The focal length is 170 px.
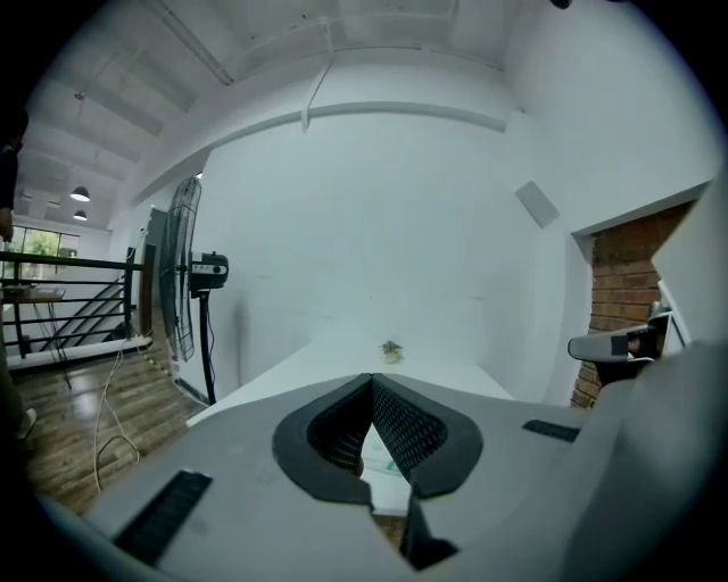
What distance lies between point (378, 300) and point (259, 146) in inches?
49.71

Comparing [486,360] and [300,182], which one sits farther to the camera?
[300,182]

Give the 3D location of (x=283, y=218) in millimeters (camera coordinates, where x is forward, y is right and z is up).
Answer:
(784, -421, 364)

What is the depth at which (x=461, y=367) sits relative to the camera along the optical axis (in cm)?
63.9

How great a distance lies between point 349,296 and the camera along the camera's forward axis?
0.732m

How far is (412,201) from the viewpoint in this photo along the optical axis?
70.1cm

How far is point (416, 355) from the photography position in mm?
690

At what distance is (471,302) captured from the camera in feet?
2.176

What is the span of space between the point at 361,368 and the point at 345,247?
49.9cm

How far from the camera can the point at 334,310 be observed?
74.0 cm

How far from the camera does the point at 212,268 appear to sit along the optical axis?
55.8cm

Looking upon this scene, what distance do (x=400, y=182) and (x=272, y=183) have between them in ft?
2.291

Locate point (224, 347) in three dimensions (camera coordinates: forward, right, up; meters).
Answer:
(0.825, -0.846, -0.338)

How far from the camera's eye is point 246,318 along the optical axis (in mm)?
804

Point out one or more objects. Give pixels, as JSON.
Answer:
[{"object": "pack", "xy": [381, 455]}]

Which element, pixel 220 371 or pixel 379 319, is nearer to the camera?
pixel 379 319

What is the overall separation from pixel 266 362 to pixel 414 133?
4.674ft
